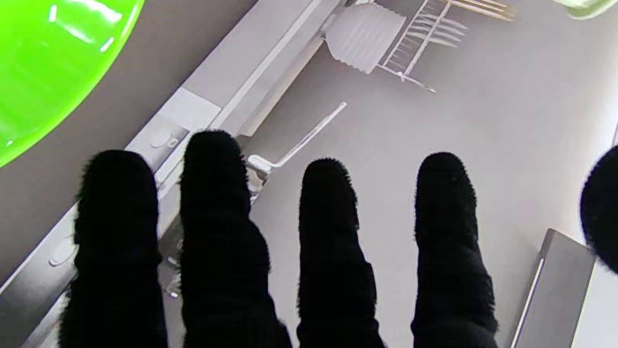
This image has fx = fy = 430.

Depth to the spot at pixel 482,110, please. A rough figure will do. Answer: 51 cm
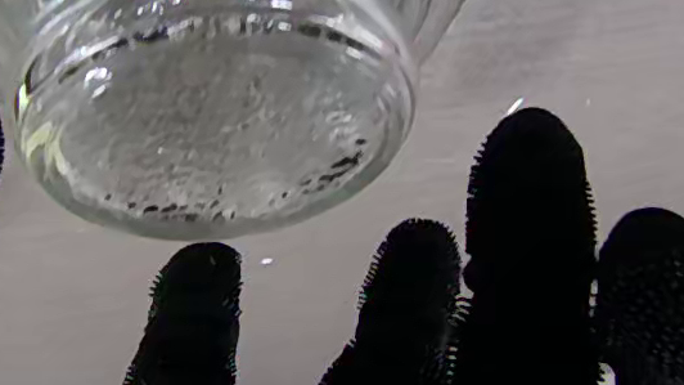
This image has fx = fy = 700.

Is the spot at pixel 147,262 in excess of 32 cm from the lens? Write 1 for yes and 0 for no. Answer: 0
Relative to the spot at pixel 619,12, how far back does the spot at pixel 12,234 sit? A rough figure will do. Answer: 4 cm
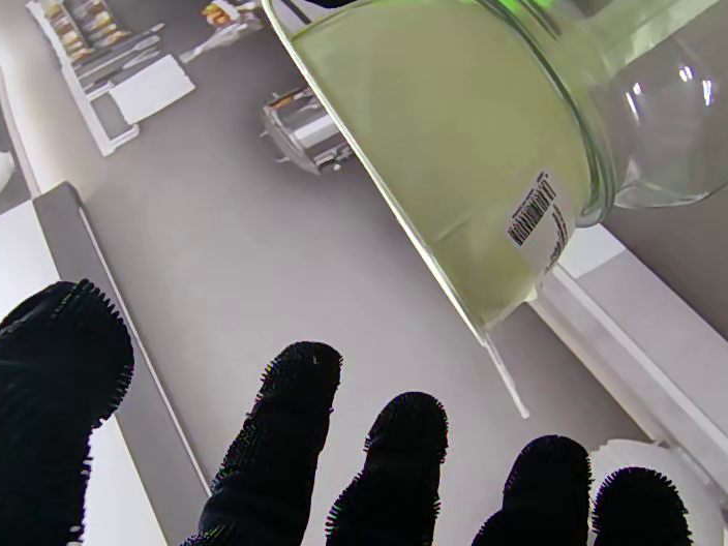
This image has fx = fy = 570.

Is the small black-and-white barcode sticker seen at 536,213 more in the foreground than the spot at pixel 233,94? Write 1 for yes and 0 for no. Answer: 1
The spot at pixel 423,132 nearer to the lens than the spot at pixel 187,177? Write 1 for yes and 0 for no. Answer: 1
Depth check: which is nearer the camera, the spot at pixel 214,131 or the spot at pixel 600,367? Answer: the spot at pixel 600,367
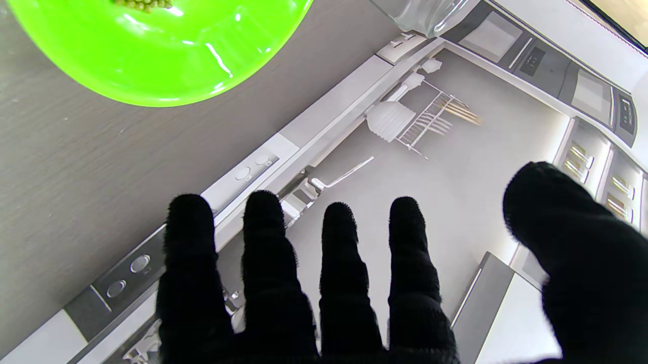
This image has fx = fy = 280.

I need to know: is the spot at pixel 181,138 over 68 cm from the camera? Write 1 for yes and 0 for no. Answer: 0
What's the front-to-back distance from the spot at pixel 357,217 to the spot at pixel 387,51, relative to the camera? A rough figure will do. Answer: 20 cm
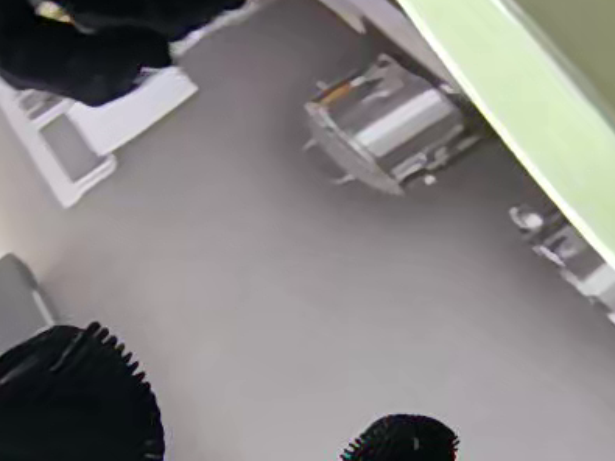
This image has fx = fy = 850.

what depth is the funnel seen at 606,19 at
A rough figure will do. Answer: 10 cm
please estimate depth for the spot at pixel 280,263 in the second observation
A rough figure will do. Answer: 28 cm
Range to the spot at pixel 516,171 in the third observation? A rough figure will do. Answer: 14 cm
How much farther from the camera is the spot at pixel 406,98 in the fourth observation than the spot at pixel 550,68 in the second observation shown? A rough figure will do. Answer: 43 cm
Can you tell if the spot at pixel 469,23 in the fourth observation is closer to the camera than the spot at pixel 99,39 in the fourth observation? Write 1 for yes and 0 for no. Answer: 0
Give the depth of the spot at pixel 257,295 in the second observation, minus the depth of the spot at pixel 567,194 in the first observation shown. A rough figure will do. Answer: -18 cm
